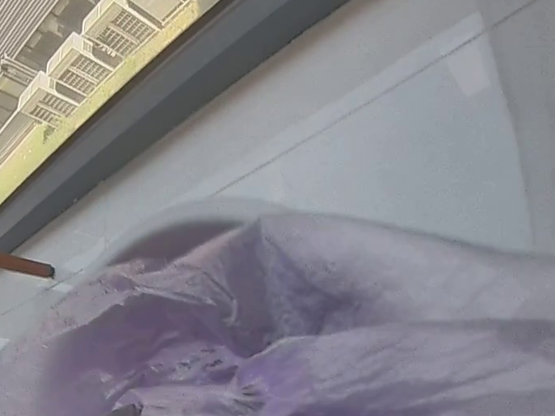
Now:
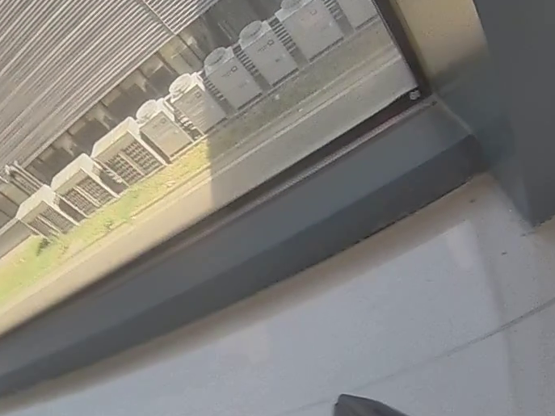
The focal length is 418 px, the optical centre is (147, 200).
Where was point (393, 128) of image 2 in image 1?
out of view
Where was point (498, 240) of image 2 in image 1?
out of view
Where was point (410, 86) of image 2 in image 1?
out of view
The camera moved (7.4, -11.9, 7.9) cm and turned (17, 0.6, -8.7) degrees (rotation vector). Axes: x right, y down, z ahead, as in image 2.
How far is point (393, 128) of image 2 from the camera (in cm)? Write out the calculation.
In image 1: out of view, so can't triangulate
Estimated depth ~ 35.3 cm
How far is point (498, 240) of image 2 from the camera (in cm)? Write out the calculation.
In image 1: out of view, so can't triangulate
Estimated depth ~ 26.9 cm
